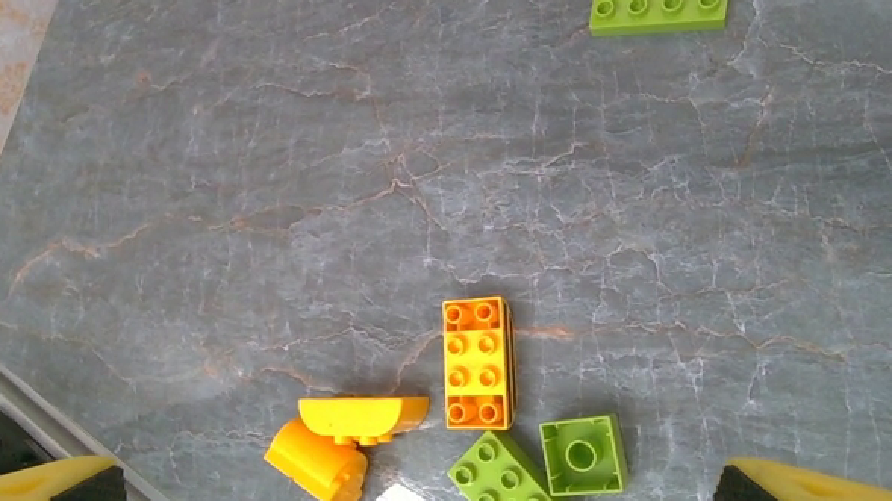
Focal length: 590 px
Q1. Sideways bump of the lime square brick near [583, 453] with the gripper: trailing edge is right or left, camera view?
A1. Left

Q2. Sweeping a ruler's edge top-to-bottom across the picture, which object does it meet first, the lime square brick near [583, 453] or the orange six-stud brick near [476, 360]?
A2. The orange six-stud brick

